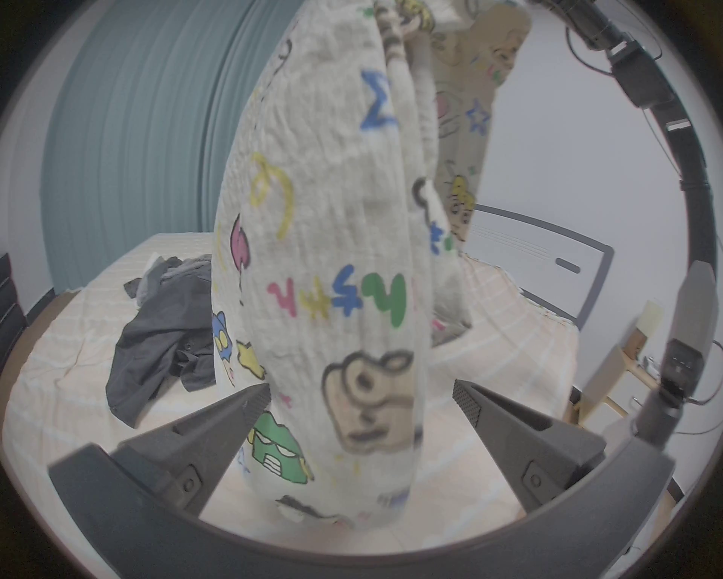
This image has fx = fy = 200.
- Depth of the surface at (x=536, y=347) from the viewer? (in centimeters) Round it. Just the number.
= 46
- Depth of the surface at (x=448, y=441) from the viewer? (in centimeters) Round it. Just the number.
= 21
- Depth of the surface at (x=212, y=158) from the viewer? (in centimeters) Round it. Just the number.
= 93
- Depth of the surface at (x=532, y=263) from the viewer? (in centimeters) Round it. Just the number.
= 92
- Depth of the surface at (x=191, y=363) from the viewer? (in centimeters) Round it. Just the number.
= 22
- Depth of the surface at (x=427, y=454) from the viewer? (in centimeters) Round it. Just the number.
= 19
